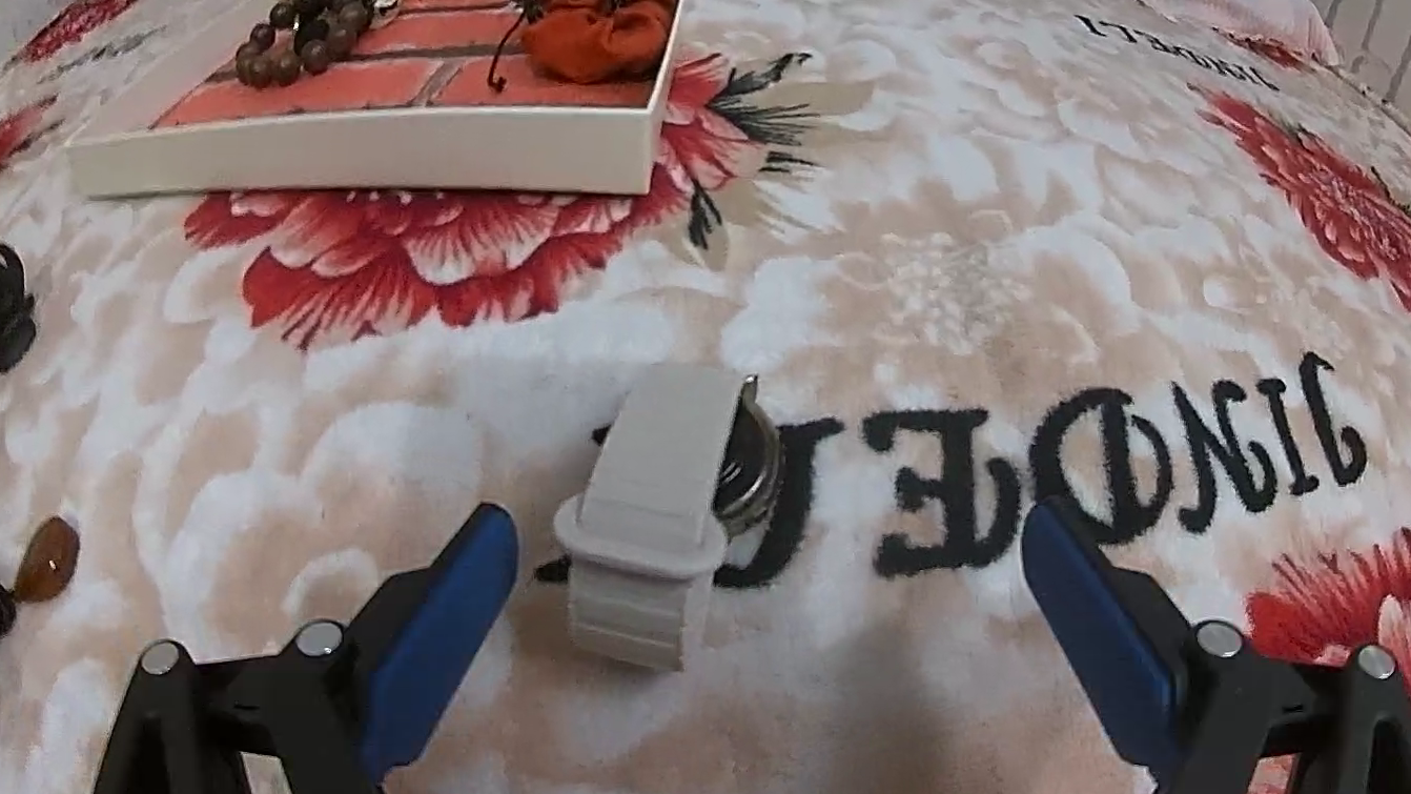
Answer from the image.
> Looking at the watch at [686, 480], how wide is it, in cm?
2.5 centimetres
> Give the depth of the watch at [686, 480] relative to the camera. In cm, please.
10.3 centimetres
> What's the distance from my viewpoint to the floral fleece blanket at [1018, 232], in cm?
23.4 centimetres
